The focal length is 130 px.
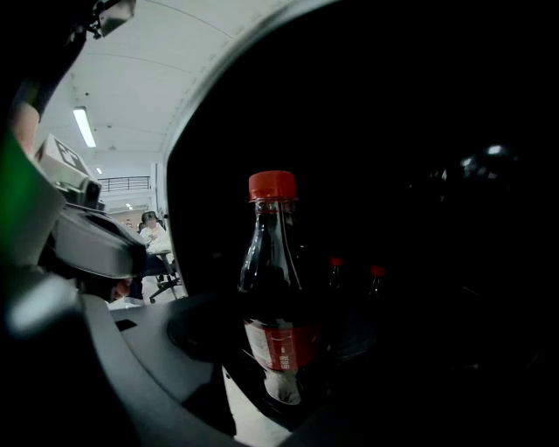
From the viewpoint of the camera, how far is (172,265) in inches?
50.26

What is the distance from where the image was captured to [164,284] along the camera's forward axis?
129.2 cm
